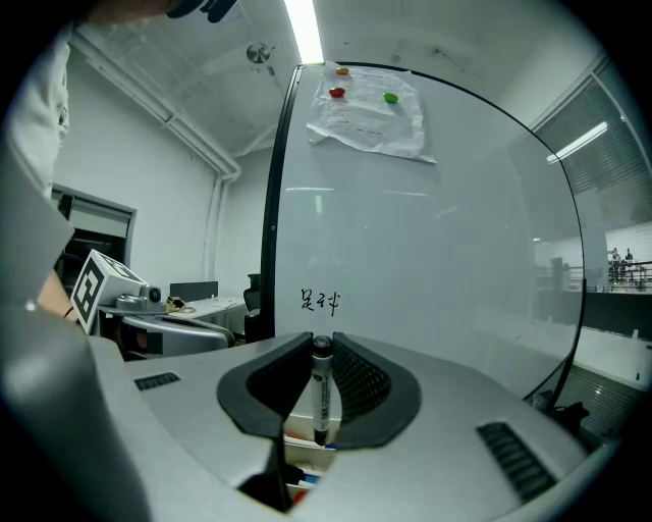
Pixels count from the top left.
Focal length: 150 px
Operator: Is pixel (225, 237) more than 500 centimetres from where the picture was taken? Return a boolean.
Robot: False
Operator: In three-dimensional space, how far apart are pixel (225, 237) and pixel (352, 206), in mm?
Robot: 2722 millimetres.
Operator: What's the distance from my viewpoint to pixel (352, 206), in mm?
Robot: 195 millimetres.
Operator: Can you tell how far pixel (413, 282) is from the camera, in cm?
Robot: 18.4 centimetres.
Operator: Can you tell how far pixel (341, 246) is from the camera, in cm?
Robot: 19.2 centimetres.
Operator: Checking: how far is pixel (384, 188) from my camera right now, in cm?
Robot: 19.4 centimetres.
